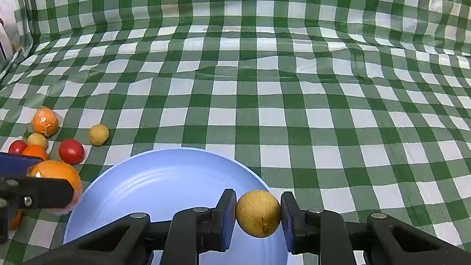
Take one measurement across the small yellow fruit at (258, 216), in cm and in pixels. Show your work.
Real size ≈ 2.3 cm
Edges: (258, 190), (258, 237)
Size in the image = 237 - 190 = 47 px
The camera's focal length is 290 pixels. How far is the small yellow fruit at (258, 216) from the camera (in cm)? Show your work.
Depth = focal length · real size / size in the image = 290 · 2.3 / 47 = 14.2 cm
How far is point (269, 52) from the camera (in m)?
0.455
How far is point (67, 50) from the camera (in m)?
0.458
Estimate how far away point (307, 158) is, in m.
0.319
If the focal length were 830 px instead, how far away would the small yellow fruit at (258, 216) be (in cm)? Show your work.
Depth = focal length · real size / size in the image = 830 · 2.3 / 47 = 40.6 cm
